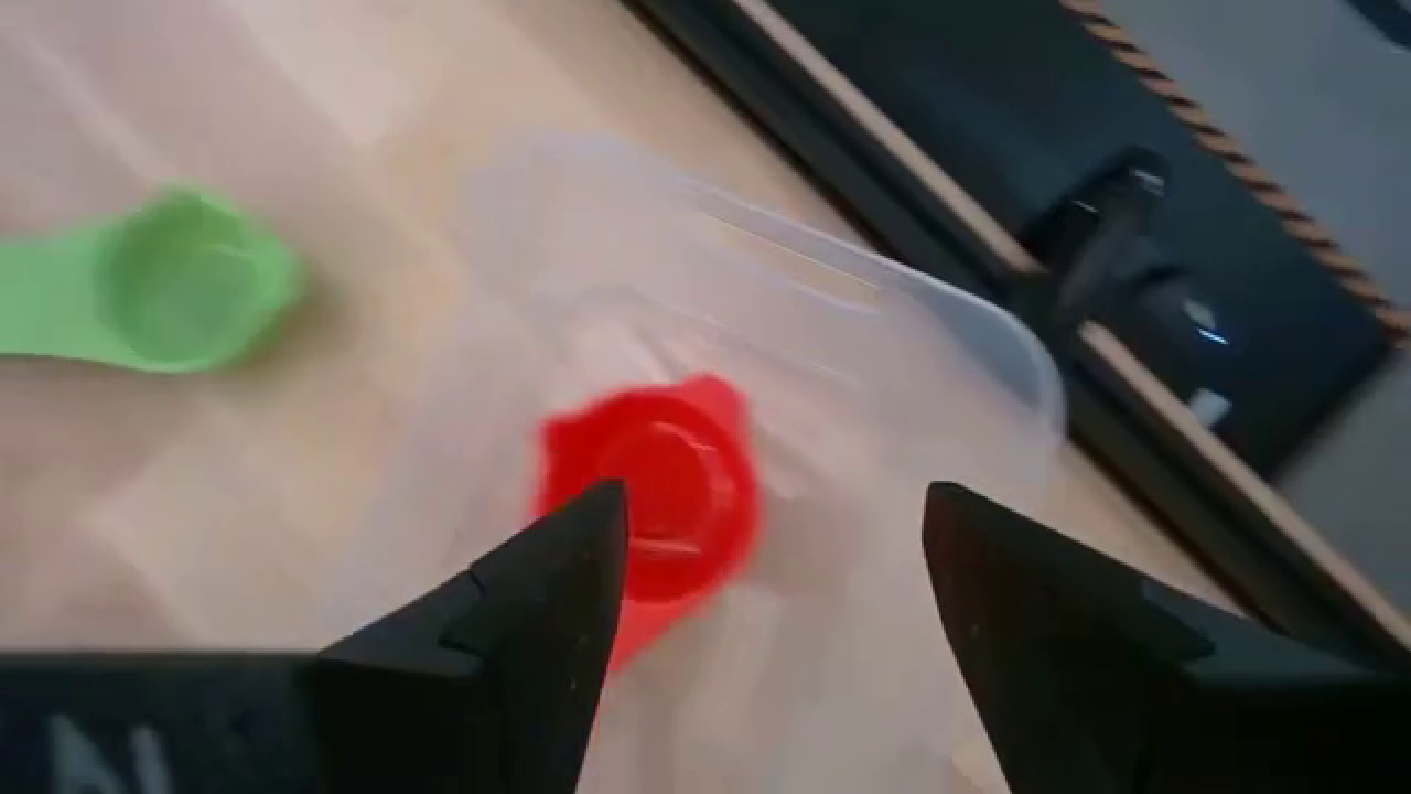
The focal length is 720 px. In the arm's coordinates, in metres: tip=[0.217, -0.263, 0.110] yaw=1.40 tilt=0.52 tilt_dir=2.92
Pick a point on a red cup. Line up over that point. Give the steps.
Red cup: pixel (688, 490)
Spot straight below the gripper: (738, 519)
Gap right in the image ≈ -0.012 m
Gap up in the image ≈ 0.007 m
Image right, in the arm's axes = (cos(yaw), sin(yaw)) = (cos(1.40), sin(1.40)) = (0.170, 0.985)
Image up, in the arm's axes = (-sin(yaw), cos(yaw)) = (-0.985, 0.170)
Move = gap right × image right + gap up × image up = -0.012 × (0.170, 0.985) + 0.007 × (-0.985, 0.170) = (-0.009, -0.011) m
Target = tip + move = (0.217, -0.263) + (-0.009, -0.011) = (0.208, -0.274) m
Length of the move = √((-0.009)² + (-0.011)²) = 0.014 m
Lined up before the move (within 0.02 m)? 0.014 < 0.02, so yes
